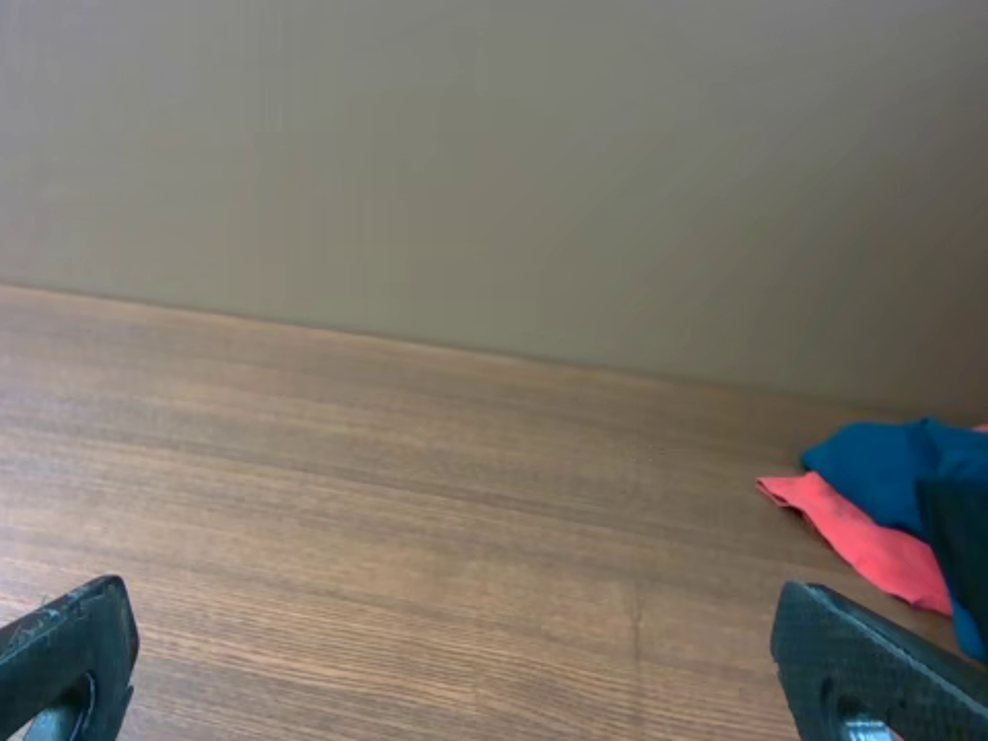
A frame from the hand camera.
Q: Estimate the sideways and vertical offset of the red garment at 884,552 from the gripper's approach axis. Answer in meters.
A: 0.25 m right; 0.20 m down
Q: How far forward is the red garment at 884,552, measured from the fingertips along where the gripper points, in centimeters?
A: 25 cm
